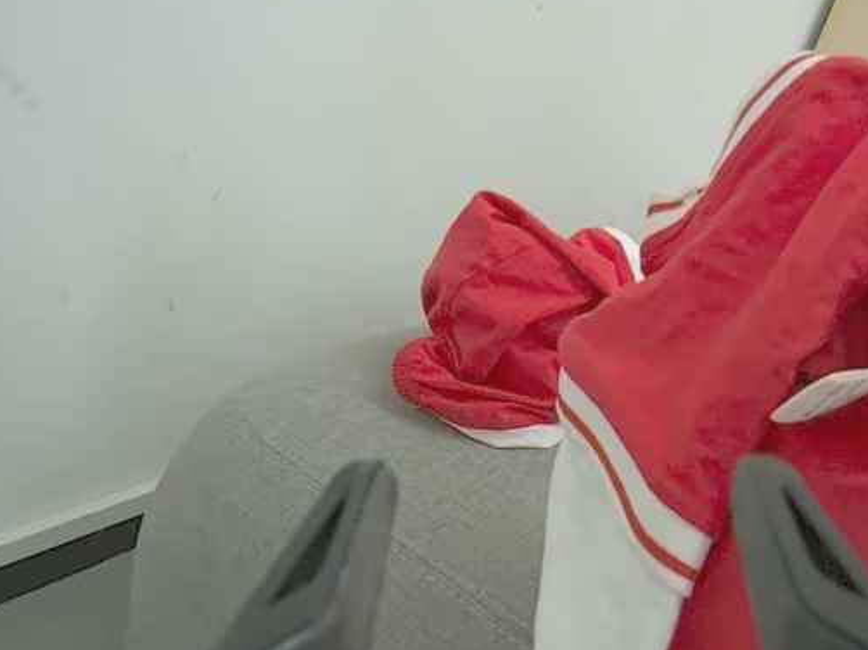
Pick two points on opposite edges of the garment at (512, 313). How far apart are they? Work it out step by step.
True size ~ 12.8 cm
Opposite edges: (456, 428), (553, 233)
Apparent size = sqrt((553 - 456)**2 + (428 - 233)**2) = 218 px
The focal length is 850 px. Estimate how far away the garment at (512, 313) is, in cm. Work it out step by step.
Depth = focal length * true size / apparent size = 850 * 12.8 / 218 = 49.9 cm
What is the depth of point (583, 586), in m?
0.246
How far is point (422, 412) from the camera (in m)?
0.513
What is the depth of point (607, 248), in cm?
53.1
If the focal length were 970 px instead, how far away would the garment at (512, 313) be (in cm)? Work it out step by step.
Depth = focal length * true size / apparent size = 970 * 12.8 / 218 = 57.0 cm
